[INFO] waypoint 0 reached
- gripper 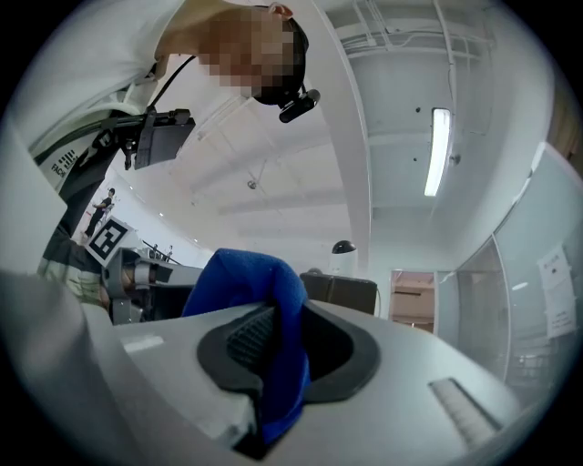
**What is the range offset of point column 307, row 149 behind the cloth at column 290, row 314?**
around 7.2 ft

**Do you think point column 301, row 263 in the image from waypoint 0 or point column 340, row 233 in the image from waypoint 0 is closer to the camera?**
point column 340, row 233 in the image from waypoint 0

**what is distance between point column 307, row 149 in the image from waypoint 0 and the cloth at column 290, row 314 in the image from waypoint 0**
around 8.9 ft

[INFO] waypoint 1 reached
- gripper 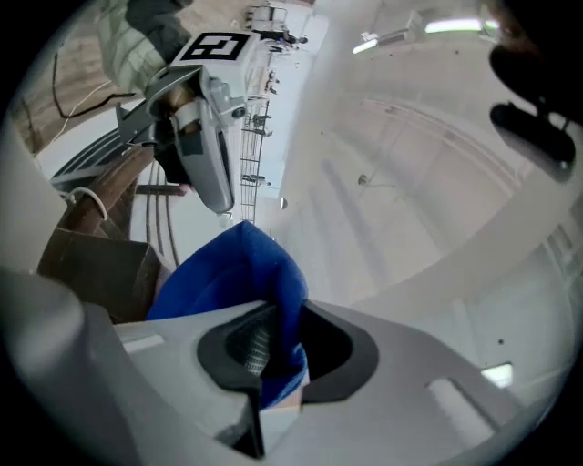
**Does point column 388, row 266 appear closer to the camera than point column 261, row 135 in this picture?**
yes

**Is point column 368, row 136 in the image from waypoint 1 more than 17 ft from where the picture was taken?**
no

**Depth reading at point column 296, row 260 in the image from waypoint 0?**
around 17.0 ft

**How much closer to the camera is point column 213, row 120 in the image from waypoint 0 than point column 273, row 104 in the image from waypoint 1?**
4.9 ft

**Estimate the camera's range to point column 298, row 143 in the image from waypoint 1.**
around 13.9 ft

